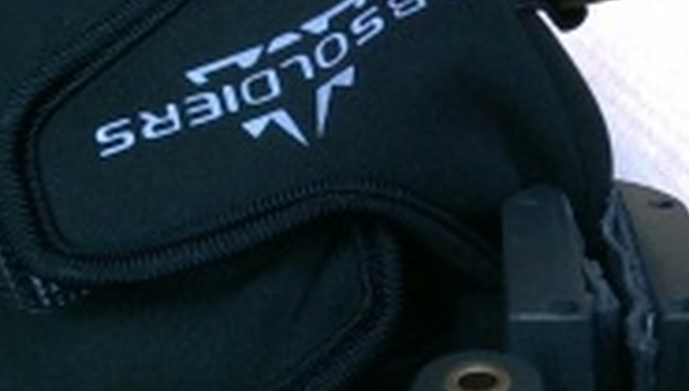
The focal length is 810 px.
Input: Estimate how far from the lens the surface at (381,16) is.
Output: Approximately 0.099 m
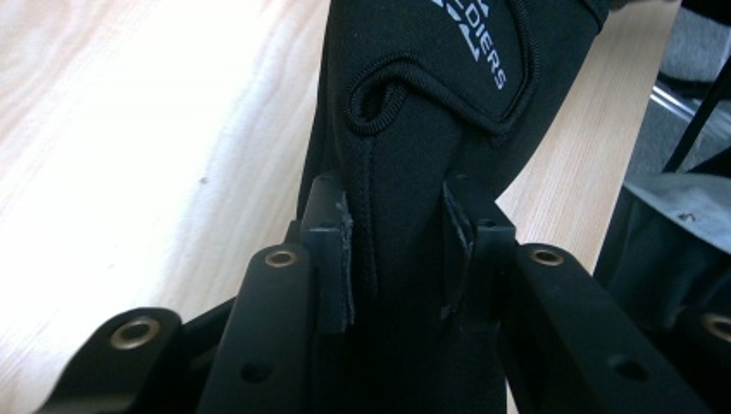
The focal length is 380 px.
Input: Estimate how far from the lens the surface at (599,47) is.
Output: Approximately 0.268 m
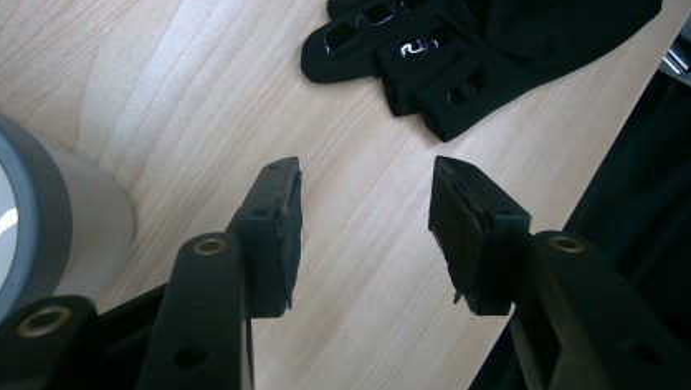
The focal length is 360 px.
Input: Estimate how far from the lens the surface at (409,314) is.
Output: Approximately 0.196 m
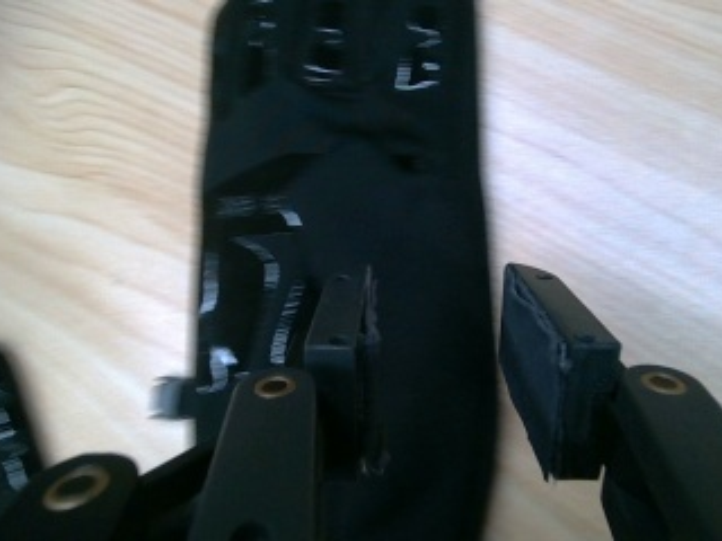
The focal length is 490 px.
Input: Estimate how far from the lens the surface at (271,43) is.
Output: Approximately 0.172 m
